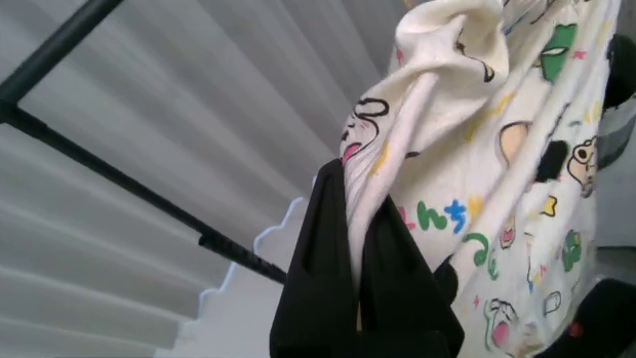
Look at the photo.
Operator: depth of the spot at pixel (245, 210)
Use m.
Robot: Approximately 1.47 meters.
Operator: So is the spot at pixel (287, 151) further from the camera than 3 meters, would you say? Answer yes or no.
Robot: No.
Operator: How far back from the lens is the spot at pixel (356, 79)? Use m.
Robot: Approximately 1.41 meters.
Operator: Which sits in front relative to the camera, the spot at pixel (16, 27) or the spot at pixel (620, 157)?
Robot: The spot at pixel (16, 27).
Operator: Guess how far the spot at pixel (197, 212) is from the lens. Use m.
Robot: Approximately 1.35 meters.
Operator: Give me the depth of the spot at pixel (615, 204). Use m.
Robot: Approximately 0.97 meters.
